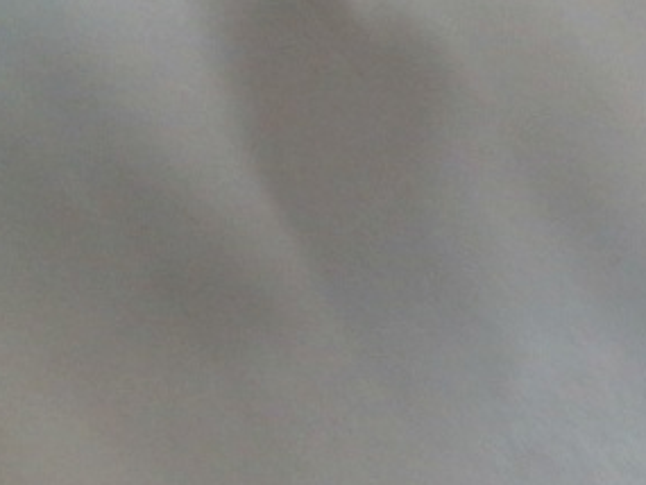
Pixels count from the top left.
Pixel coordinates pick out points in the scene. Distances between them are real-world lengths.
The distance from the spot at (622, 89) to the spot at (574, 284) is 4 inches.
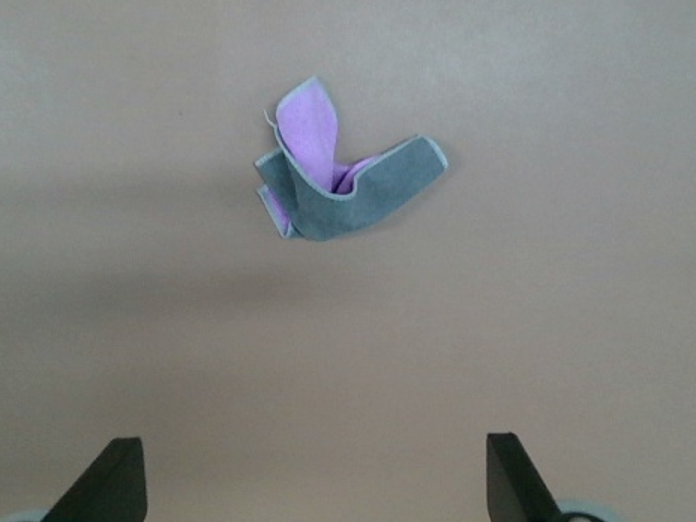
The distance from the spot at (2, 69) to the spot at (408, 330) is 18 inches.
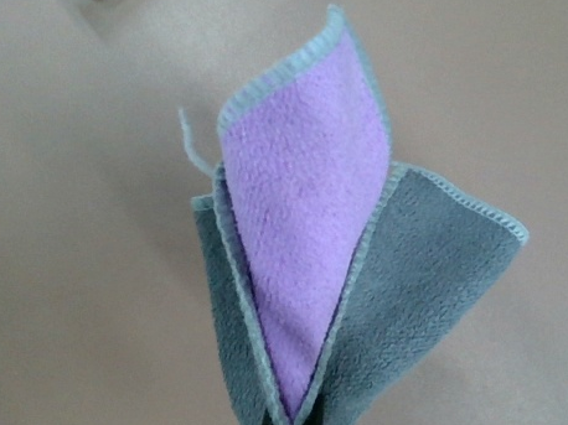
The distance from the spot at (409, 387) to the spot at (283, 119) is 13 inches.
